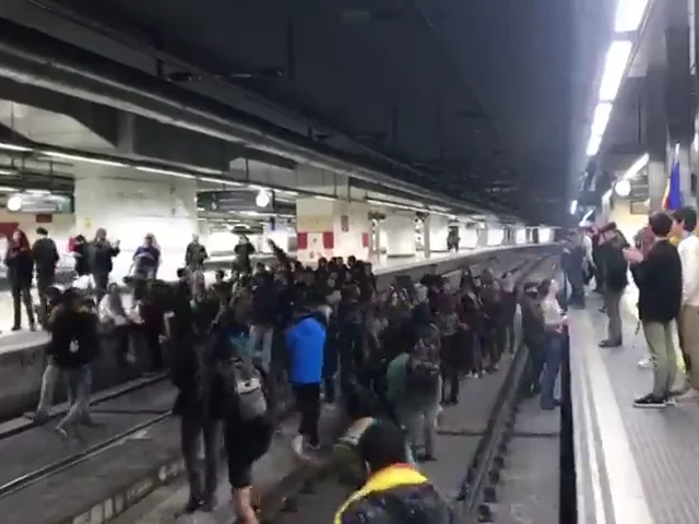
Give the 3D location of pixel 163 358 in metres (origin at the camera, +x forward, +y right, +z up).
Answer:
(18.79, -3.71, -1.93)

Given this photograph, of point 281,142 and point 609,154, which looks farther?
point 609,154

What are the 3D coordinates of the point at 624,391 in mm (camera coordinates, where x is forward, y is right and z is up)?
(9623, 2820, -1329)

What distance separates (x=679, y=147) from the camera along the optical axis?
1304 centimetres

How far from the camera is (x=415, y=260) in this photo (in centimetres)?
4710

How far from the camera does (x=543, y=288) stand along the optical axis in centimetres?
1306

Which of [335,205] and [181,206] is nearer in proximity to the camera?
[181,206]

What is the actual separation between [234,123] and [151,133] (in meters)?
4.95

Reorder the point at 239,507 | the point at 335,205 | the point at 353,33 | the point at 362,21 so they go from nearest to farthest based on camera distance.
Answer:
the point at 239,507 < the point at 362,21 < the point at 353,33 < the point at 335,205

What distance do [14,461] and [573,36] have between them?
8.43 meters

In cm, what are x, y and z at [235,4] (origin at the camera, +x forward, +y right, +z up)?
(1015, -123, 278)

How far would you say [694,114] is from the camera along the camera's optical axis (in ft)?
40.4

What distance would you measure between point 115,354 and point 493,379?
708 cm

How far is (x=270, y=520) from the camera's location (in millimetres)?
9570

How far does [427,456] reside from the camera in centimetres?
1098

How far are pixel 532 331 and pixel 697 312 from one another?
526 cm

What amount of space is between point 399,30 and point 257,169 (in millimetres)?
17101

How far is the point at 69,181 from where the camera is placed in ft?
93.0

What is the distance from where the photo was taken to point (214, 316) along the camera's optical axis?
26.0 feet

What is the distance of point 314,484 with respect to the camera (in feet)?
35.9

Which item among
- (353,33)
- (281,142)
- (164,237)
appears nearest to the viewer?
(353,33)

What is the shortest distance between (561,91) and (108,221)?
35.0 ft

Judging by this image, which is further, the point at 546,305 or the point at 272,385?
the point at 546,305
